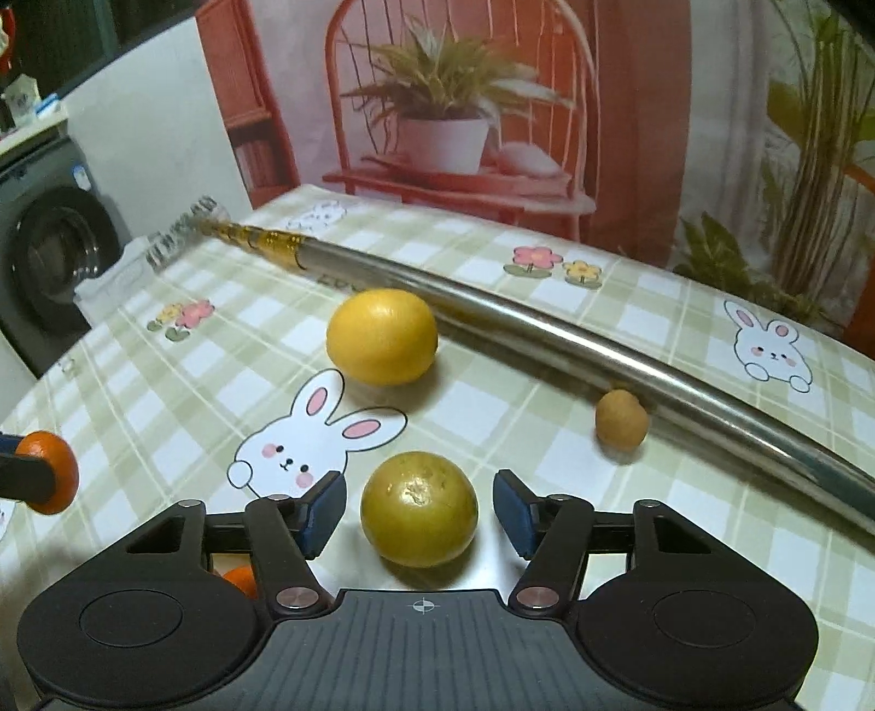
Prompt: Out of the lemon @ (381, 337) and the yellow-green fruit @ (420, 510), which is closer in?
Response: The yellow-green fruit.

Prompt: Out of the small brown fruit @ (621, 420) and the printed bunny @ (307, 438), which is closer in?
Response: The small brown fruit.

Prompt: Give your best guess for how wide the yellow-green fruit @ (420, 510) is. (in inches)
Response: Approx. 1.8 inches.

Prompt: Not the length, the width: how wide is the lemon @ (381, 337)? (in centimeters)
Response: Approx. 6.1 centimeters.

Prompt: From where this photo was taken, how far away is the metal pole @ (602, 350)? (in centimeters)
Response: Approx. 19.6 centimeters.

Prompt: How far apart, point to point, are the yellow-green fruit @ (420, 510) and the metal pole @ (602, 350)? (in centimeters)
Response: Approx. 12.4 centimeters.

